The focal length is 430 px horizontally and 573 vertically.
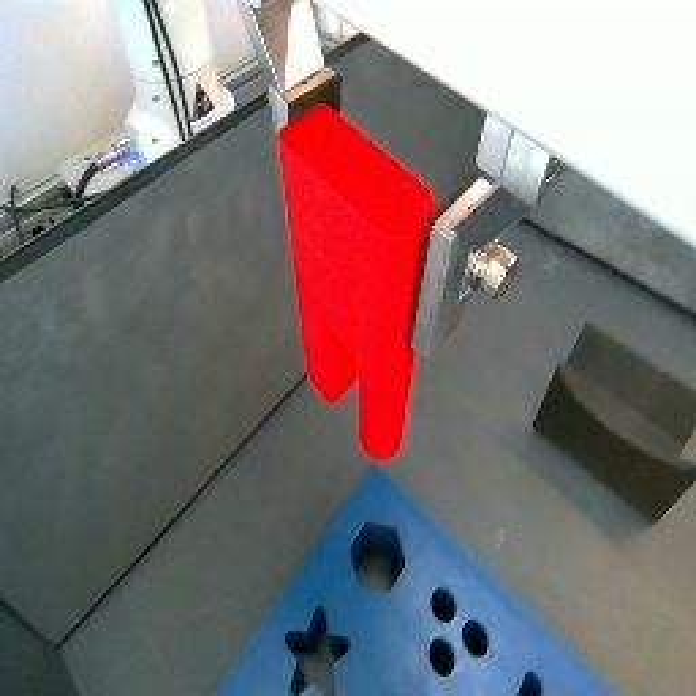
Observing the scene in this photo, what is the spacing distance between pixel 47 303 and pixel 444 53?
1.241 ft

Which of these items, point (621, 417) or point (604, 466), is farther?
point (621, 417)

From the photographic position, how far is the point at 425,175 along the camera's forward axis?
571mm

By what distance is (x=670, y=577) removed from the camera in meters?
0.358

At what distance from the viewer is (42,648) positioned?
0.338 metres

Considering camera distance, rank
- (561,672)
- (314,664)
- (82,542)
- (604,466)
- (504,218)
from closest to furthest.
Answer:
(504,218), (561,672), (314,664), (82,542), (604,466)

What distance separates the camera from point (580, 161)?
70 millimetres

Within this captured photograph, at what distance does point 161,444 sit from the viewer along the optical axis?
396mm

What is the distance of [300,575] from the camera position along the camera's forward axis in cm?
32.6

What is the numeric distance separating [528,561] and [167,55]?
57.1cm

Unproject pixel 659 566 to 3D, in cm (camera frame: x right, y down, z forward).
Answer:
(27.5, 14.0, 36.3)

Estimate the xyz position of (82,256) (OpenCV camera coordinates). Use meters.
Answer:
(-0.222, -0.061, 0.365)

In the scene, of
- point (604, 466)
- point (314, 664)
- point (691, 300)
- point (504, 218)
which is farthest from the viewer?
point (691, 300)

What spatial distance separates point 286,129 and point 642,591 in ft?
1.329

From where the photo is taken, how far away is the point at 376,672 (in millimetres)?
290

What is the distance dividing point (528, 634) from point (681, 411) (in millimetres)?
253

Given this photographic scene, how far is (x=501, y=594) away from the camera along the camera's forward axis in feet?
1.023

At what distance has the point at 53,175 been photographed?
70.2cm

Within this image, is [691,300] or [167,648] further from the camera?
[691,300]

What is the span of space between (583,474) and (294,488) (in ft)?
0.917

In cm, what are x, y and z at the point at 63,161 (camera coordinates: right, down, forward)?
(-46.4, -23.8, 70.8)

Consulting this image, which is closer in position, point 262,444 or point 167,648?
point 167,648

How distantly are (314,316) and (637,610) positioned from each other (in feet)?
1.166
